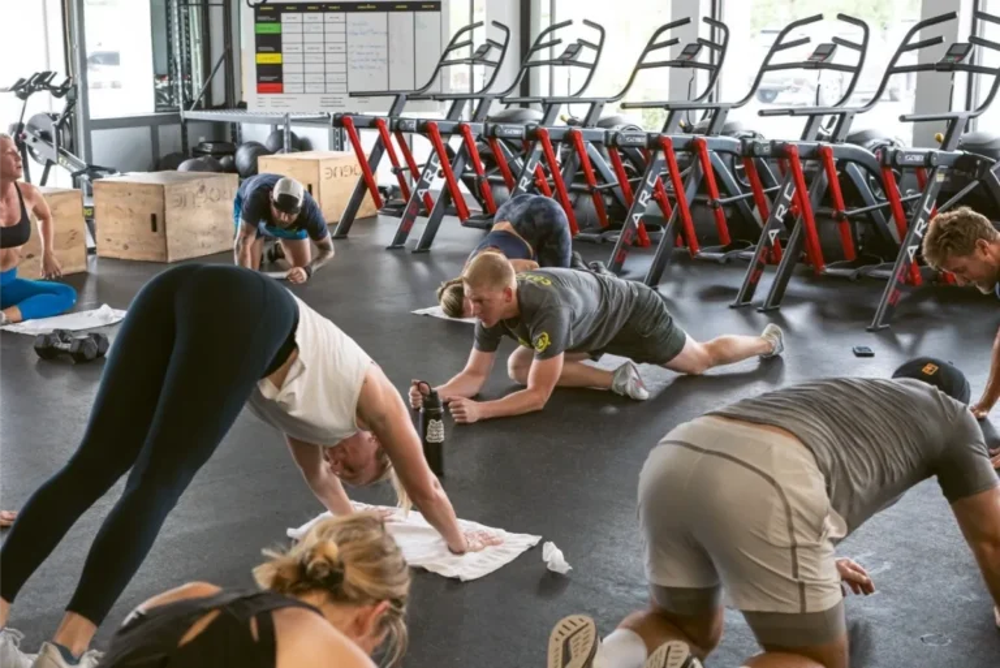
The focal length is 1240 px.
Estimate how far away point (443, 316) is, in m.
6.406
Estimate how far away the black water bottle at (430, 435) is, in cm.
392.0
